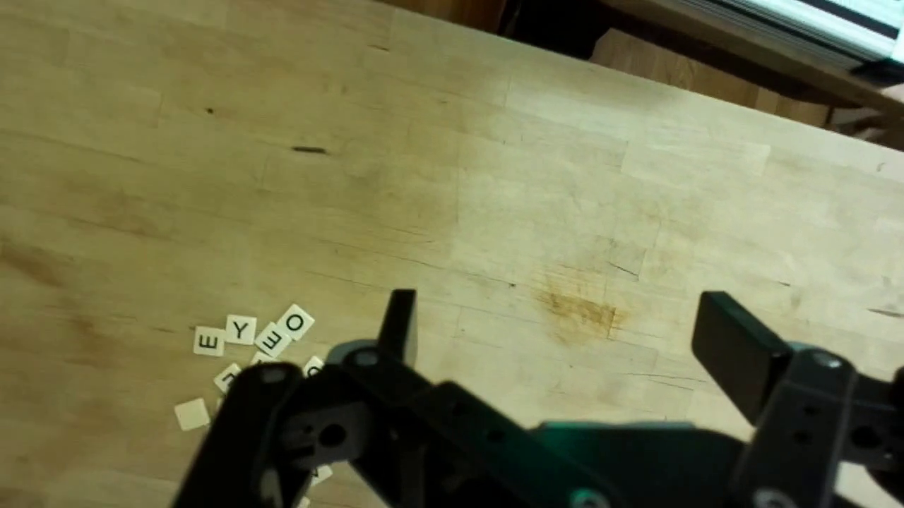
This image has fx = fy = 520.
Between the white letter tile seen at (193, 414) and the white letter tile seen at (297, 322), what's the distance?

93 millimetres

